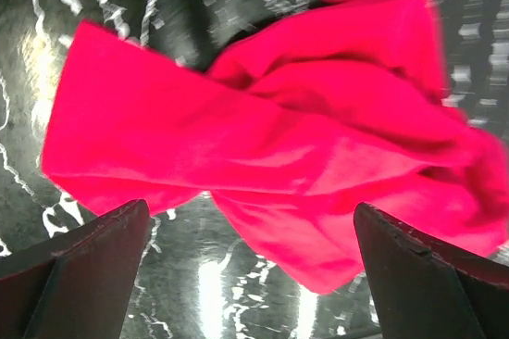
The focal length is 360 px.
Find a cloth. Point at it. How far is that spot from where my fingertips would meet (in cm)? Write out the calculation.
Where the fingertips would meet: pixel (251, 209), depth ≈ 14.9 cm
Cloth: pixel (319, 117), depth ≈ 21.5 cm
Forward = object depth − fingertip depth = 21.5 − 14.9 = 6.6 cm
Right of the fingertips ≈ 4.0 cm
Down from the fingertips ≈ -4.6 cm
Straight-line distance = √(forward² + right² + down²) = √(6.6² + 4.0² + (-4.6)²) = 9.0 cm
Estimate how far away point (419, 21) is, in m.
0.240
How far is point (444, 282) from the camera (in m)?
0.079
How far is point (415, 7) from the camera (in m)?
0.231
